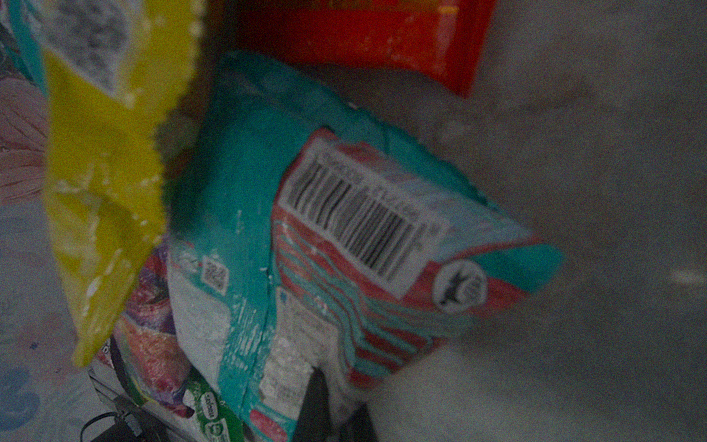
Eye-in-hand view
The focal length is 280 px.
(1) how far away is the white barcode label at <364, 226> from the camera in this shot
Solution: Roughly 6.0 centimetres from the viewpoint.
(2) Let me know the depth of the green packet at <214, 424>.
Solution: 19.4 centimetres or so.
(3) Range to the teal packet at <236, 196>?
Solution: I'd estimate 7.1 centimetres.
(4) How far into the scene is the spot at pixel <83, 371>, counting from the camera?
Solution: 56.9 centimetres, roughly.
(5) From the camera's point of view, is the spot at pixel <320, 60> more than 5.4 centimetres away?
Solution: yes
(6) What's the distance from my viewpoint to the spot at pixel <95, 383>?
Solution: 56.8 centimetres.
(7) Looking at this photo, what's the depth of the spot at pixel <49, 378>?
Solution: Looks like 52.6 centimetres.
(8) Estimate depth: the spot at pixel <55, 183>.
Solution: Roughly 6.6 centimetres.
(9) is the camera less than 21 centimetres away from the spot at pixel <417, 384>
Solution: yes
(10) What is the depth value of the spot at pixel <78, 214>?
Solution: 6.5 centimetres or so.
